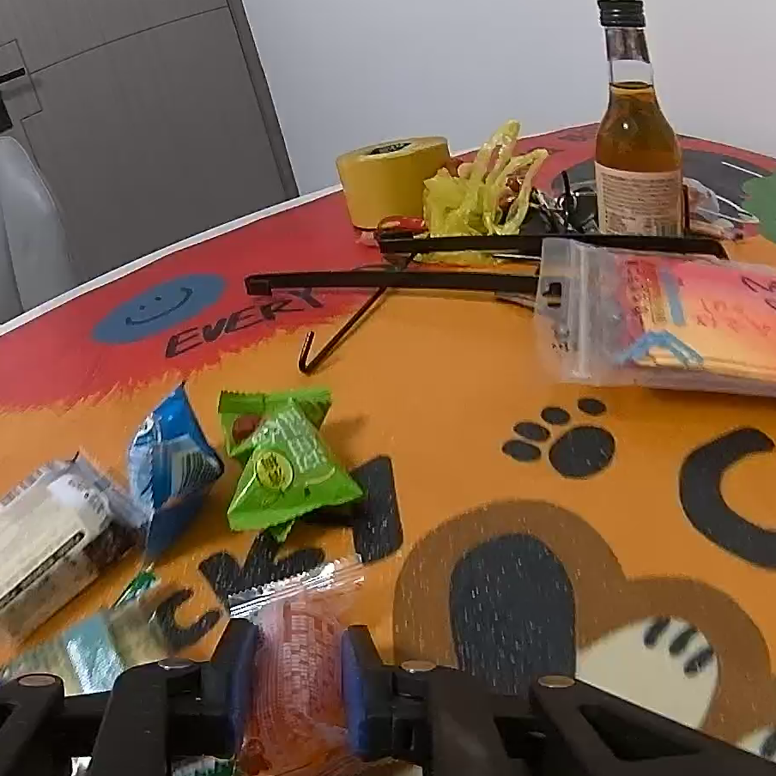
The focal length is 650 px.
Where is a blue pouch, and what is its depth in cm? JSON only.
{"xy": [170, 454], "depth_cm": 21.6}
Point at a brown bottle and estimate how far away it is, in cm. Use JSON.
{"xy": [638, 132], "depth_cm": 26.7}
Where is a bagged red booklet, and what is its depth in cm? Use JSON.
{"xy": [758, 330], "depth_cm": 19.9}
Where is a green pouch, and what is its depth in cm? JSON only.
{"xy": [286, 458], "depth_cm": 21.3}
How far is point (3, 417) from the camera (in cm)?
35.6
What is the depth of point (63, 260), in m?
0.88
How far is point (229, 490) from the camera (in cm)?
24.4
